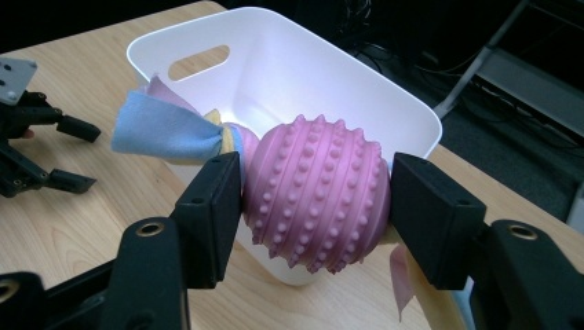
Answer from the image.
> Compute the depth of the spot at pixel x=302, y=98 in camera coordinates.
0.381m.
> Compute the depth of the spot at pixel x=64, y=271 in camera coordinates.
0.278m.
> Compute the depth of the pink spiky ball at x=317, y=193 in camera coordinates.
0.088m.
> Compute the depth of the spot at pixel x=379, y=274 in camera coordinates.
0.328m.
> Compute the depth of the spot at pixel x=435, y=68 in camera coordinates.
1.893m.
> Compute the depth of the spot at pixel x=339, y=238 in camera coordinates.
0.091m.
